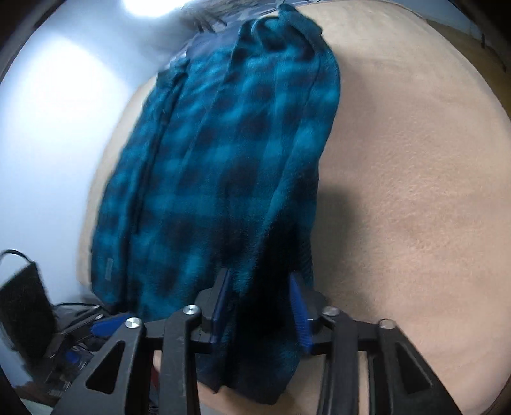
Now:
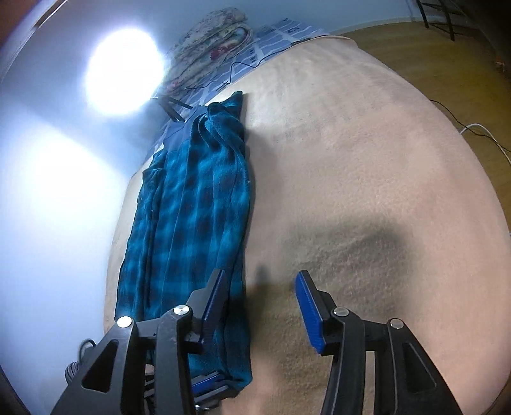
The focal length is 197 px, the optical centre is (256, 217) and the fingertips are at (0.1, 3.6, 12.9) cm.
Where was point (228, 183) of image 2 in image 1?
[305, 78]
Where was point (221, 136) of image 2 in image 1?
[299, 30]
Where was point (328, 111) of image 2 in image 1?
[420, 62]
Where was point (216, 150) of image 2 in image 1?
[276, 51]
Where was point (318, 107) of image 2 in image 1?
[408, 54]
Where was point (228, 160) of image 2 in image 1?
[302, 58]
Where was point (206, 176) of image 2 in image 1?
[260, 73]
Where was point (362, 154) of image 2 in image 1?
[458, 113]
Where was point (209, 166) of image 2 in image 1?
[266, 63]
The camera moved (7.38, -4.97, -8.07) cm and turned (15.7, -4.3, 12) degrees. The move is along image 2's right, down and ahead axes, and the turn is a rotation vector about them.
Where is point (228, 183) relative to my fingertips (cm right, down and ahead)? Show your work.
Same point in image 1: (305, 78)
Lens distortion: large, but it mostly cancels out here
Corrected for the turn = (305, 78) rotated by (-15.7, 4.3, -12) degrees = (292, 138)
Parallax in x = 292 - 228 = 64 px
Pixels from centre = 292 - 256 = 36 px
Depth = (focal length × move right - pixels from centre × move ahead) / parallax = (197 × 7.38 - 36 × (-8.07)) / 64 = (1453.86 - (-290.52)) / 64 = 1744.38 / 64 = 27.3 cm
Right of the camera ≈ -4.0 cm
Down from the camera ≈ -4.8 cm
Offset = (right, down, depth) - fingertips = (-4.0, -4.8, 27.3) - (0.1, 3.6, 12.9) = (-4.1, -8.4, 14.4) cm
Would the fingertips close on that exact spot? no
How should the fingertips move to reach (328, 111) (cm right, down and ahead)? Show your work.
Same point in image 1: (420, 62)
Lens distortion: too large to triangulate
Depth ≈ 24.2 cm
Right of the camera ≈ 10.3 cm
Down from the camera ≈ -15.4 cm
Offset = (right, down, depth) - fingertips = (10.3, -15.4, 24.2) - (0.1, 3.6, 12.9) = (10.2, -19.0, 11.3) cm
Would the fingertips close on that exact spot? no
